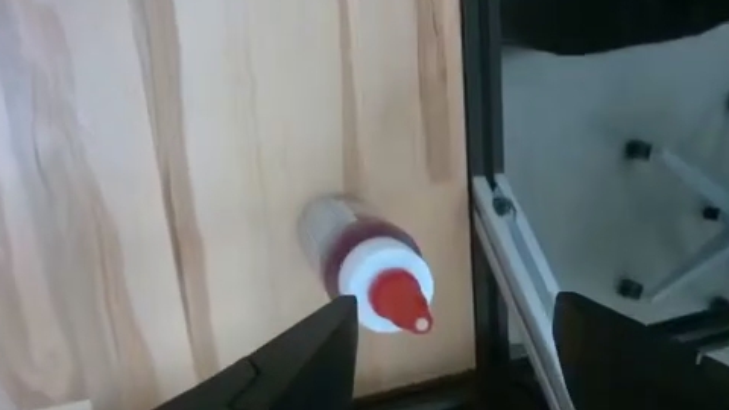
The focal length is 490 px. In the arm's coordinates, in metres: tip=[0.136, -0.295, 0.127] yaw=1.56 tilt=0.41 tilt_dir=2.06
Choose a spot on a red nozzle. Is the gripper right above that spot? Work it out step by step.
Red nozzle: pixel (400, 302)
Spot straight below the gripper: (401, 272)
Gap right in the picture ≈ -0.002 m
Gap up in the picture ≈ -0.008 m
Picture right, in the arm's axes = (cos(yaw), sin(yaw)) = (cos(1.56), sin(1.56)) = (0.011, 1.000)
Picture up, in the arm's axes = (-sin(yaw), cos(yaw)) = (-1.000, 0.011)
Move = gap right × picture right + gap up × picture up = -0.002 × (0.011, 1.000) + (-0.008) × (-1.000, 0.011) = (0.008, -0.002) m
New position = tip + move = (0.136, -0.295) + (0.008, -0.002) = (0.144, -0.297) m
Distance to move = √(0.008² + (-0.002)²) = 0.008 m
Lined up (within 0.02 m)? 0.008 < 0.02, so yes
